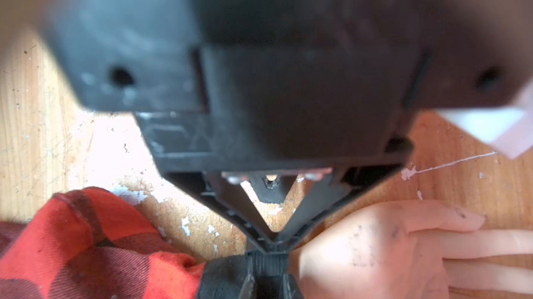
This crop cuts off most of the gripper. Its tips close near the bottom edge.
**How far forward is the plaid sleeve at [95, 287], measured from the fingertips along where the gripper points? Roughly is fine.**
About 1 cm, forward only.

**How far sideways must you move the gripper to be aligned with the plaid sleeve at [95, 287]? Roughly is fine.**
Best guess: 10 cm to the left.

